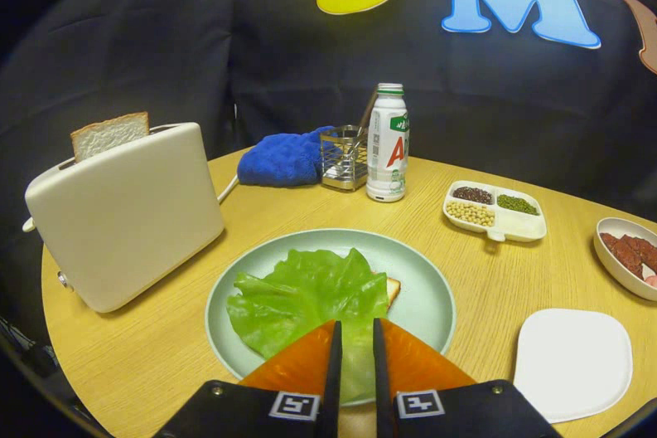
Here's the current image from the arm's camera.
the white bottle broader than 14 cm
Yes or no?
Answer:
No.
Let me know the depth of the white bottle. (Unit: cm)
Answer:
~37 cm.
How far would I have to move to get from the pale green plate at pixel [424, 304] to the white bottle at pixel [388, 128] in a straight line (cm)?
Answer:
~28 cm.
